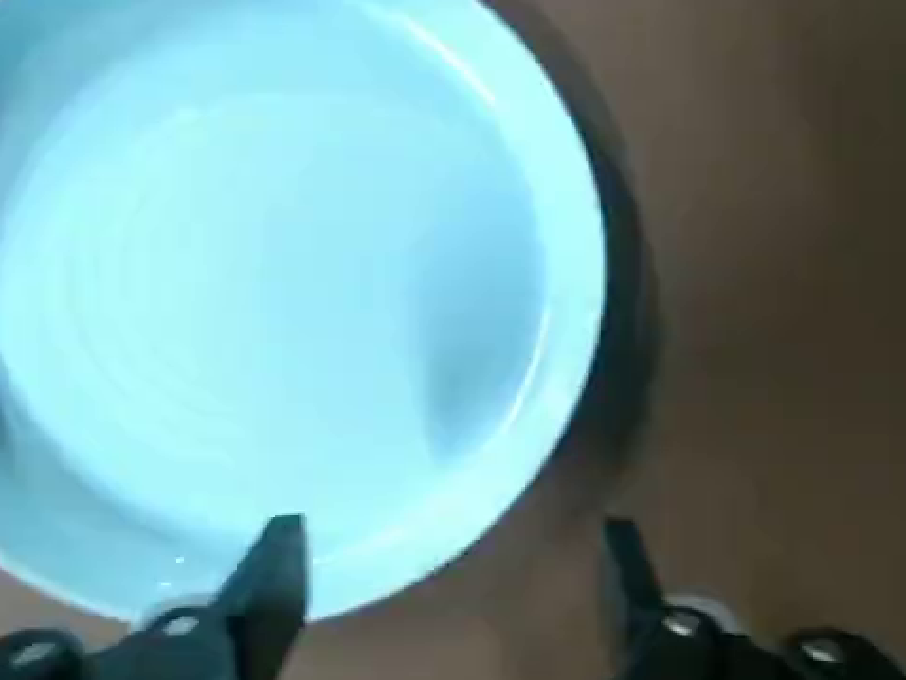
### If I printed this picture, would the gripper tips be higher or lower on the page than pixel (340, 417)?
lower

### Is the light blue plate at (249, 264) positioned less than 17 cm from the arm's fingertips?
yep

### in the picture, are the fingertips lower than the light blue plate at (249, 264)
yep

